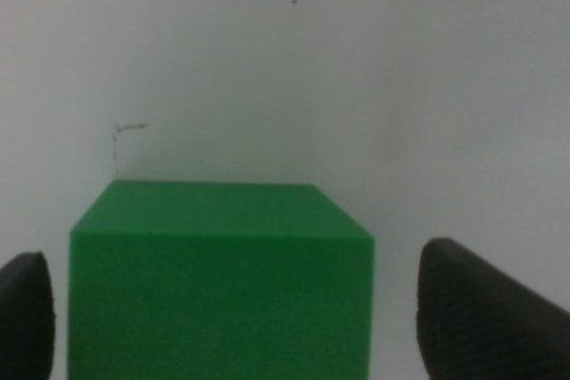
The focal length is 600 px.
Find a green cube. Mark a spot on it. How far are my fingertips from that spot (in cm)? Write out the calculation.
Where the fingertips would meet: at (245, 288), depth ≈ 11.9 cm
Green cube: at (222, 269), depth ≈ 11.0 cm
Ahead = object depth − fingertip depth = 11.0 − 11.9 = -0.9 cm
Right of the fingertips ≈ -0.5 cm
Down from the fingertips ≈ -0.6 cm
Distance = √(ahead² + right² + down²) = √((-0.9)² + (-0.5)² + (-0.6)²) = 1.2 cm
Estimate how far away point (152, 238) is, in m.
0.110
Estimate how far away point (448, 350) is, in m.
0.105
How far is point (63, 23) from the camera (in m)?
0.151
